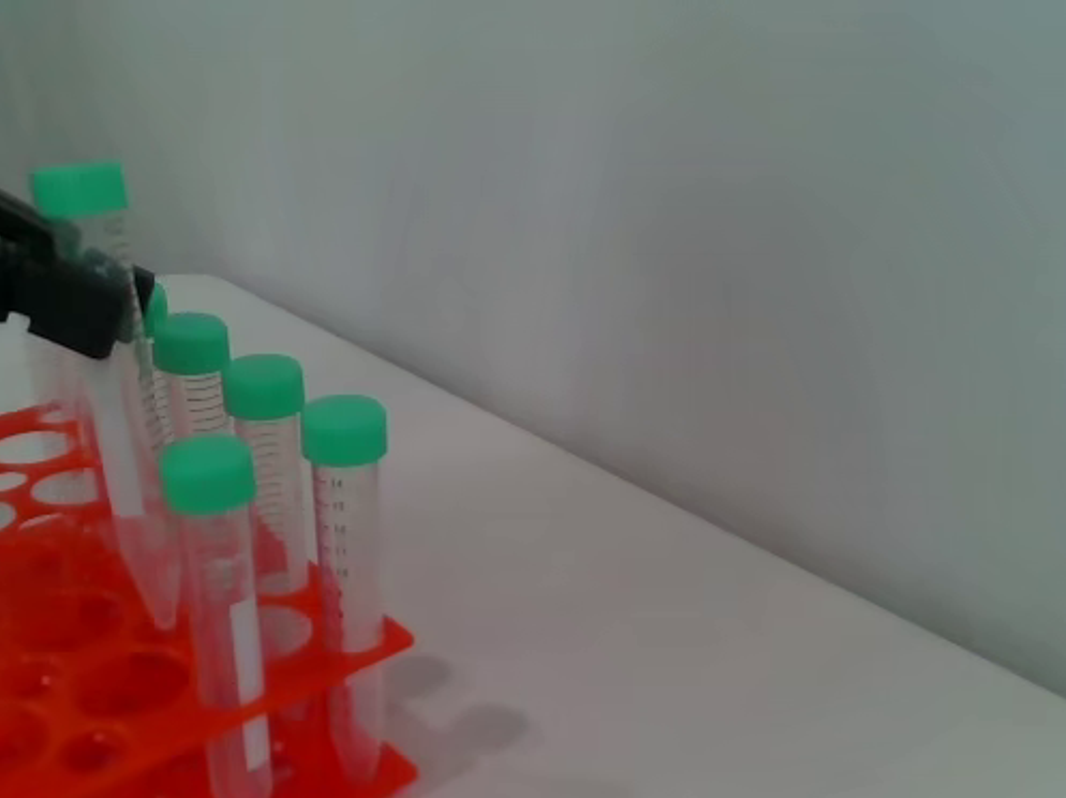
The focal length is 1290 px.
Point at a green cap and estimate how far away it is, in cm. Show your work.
Pixel: (342, 427)
Opposite edges: (303, 431), (385, 431)
Apparent size = 385 - 303 = 82 px
Real size ~ 1.9 cm
Depth = focal length * real size / apparent size = 1290 * 1.9 / 82 = 29.9 cm
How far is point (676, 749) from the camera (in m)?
0.410
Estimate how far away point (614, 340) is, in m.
0.557
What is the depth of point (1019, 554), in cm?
45.0
